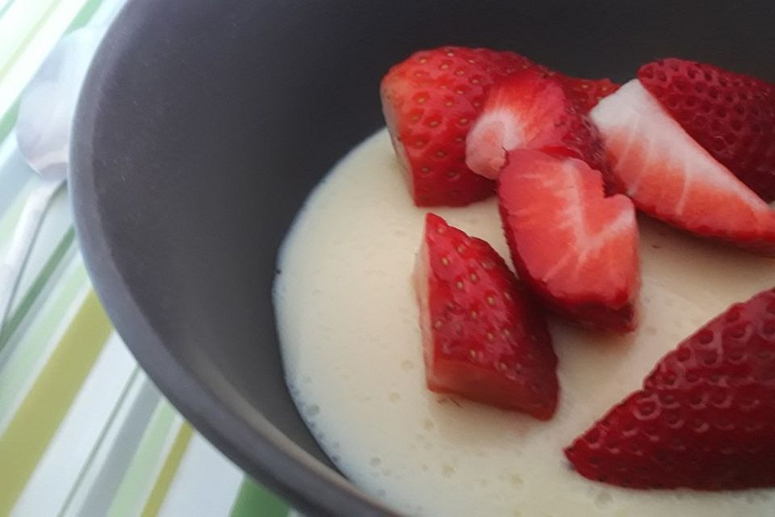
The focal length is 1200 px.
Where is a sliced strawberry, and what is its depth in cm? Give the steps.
Pixel: (480, 326)
Opposite edges: (425, 218), (540, 418)
Size in the image = sqrt((540 - 425)^2 + (418 - 218)^2) = 231 px
Physical size ≈ 2.7 cm
Depth = focal length * physical size / size in the image = 1200 * 2.7 / 231 = 14.0 cm
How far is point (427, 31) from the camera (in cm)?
17.7
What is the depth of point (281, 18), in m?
0.156
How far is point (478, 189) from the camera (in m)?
0.168
